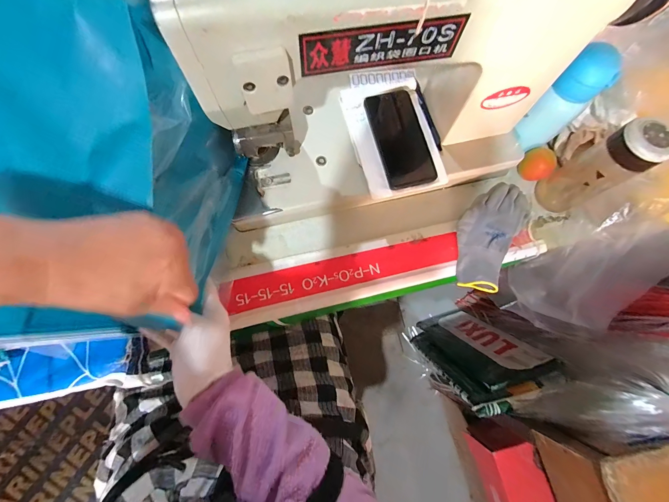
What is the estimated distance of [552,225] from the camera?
49.9 cm

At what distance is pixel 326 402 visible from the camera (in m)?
0.463

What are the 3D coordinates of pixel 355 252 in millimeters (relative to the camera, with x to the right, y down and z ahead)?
(35, 2, 475)

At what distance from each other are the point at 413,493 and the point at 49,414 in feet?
3.544

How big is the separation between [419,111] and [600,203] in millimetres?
347

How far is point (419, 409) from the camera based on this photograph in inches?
41.69

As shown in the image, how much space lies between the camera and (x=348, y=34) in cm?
26.4

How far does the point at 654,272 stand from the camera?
24.60 inches

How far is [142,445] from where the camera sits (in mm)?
400

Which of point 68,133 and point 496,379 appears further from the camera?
point 496,379

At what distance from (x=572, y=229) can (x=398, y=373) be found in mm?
791

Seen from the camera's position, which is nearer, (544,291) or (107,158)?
(107,158)

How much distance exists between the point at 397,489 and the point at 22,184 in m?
1.269

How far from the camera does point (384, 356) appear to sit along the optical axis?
1.087 metres

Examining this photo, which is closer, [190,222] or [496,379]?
[190,222]

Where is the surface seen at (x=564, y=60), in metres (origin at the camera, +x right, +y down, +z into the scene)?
(0.287, -0.239, 0.359)

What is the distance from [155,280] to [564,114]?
0.585 meters

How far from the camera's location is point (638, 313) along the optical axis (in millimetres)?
627

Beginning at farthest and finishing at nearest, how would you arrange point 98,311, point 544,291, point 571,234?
point 544,291
point 571,234
point 98,311

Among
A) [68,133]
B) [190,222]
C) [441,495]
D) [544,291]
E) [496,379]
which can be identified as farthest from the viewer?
[441,495]

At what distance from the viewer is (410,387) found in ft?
3.521

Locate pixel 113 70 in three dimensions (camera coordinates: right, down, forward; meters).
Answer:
(-0.182, -0.149, 0.236)

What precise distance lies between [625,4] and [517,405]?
693 millimetres
